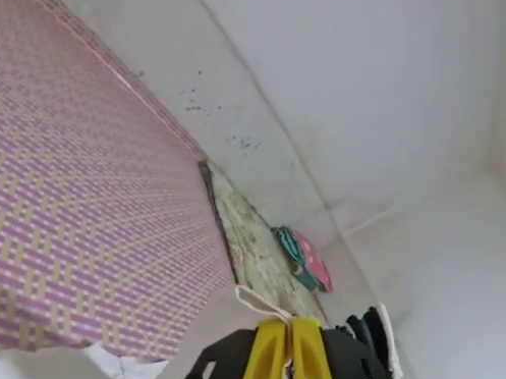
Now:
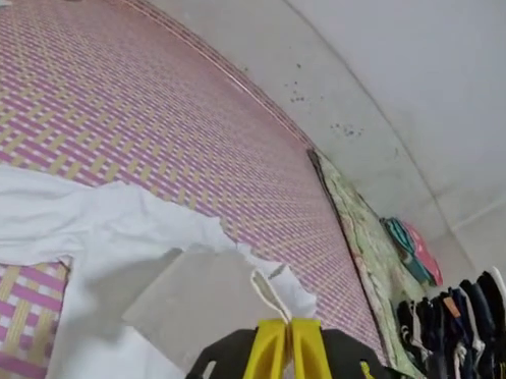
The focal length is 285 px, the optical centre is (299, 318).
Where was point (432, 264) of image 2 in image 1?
[322, 271]
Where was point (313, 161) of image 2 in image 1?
[203, 174]
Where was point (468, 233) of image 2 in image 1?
[360, 242]
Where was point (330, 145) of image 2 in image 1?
[223, 156]
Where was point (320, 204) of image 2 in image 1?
[204, 234]
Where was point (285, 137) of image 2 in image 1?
[173, 151]
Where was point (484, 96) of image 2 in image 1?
[390, 112]
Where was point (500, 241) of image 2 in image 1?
[391, 251]
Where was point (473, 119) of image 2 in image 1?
[376, 135]
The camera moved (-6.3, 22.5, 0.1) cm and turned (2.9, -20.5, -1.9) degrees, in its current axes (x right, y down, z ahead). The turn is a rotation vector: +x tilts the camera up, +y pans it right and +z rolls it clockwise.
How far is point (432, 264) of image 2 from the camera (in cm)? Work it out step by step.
Same point in image 1: (322, 271)
Lens distortion: too large to triangulate
Depth ≈ 244.7 cm
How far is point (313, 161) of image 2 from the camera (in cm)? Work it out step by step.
Same point in image 1: (203, 174)
Lens distortion: too large to triangulate
Depth ≈ 167.4 cm
